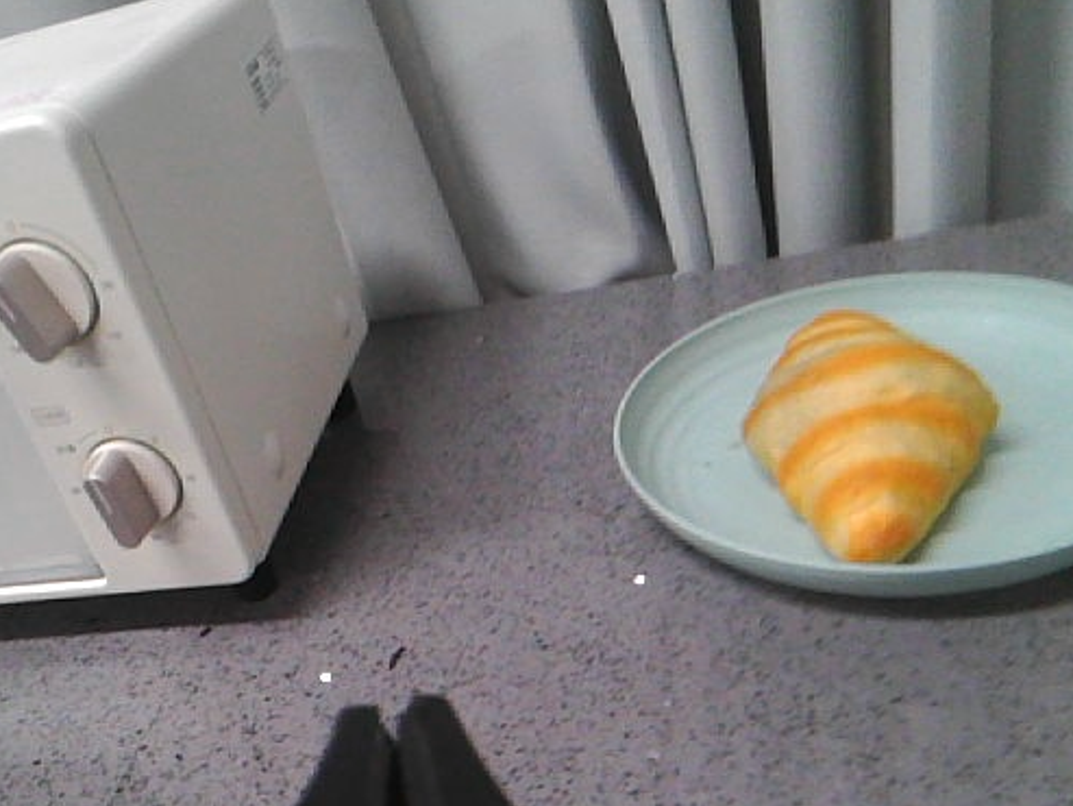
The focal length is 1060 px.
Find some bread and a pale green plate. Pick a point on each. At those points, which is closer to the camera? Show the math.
Bread: pixel (867, 434), depth ≈ 36.1 cm
Pale green plate: pixel (691, 460), depth ≈ 44.1 cm
Compare the depths: 36.1 < 44.1
Closer: bread
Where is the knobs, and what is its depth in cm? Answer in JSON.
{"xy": [38, 297], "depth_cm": 34.4}
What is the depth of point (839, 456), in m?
0.36
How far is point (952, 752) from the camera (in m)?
0.30
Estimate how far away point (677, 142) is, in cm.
56.7
